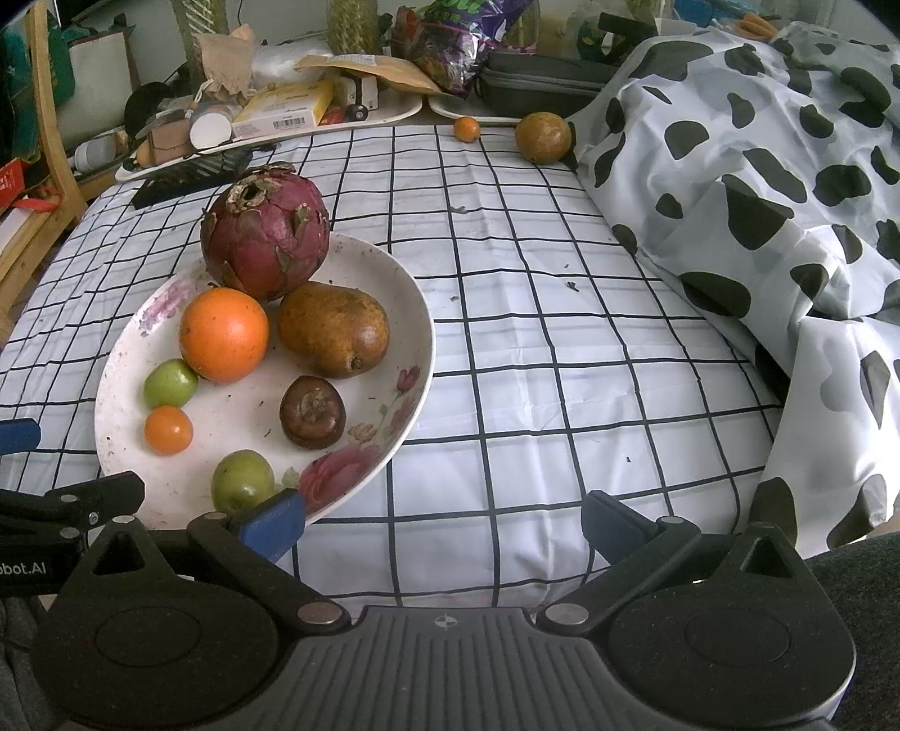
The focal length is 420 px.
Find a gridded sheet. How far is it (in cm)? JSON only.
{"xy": [507, 349], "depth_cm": 23.7}
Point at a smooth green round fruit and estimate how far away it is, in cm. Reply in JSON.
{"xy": [243, 479], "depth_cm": 16.0}
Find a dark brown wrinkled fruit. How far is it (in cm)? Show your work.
Location: (313, 412)
Endpoints: (307, 449), (319, 377)
Apparent size = sqrt((319 - 307)^2 + (449 - 377)^2) = 73 px
Actual size ≈ 3.5 cm
Distance = focal length * actual size / apparent size = 420 * 3.5 / 73 = 20.1 cm
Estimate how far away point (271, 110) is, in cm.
39.1
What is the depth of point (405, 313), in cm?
22.3
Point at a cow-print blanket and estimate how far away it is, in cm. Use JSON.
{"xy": [760, 186], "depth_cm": 23.5}
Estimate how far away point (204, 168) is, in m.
0.361
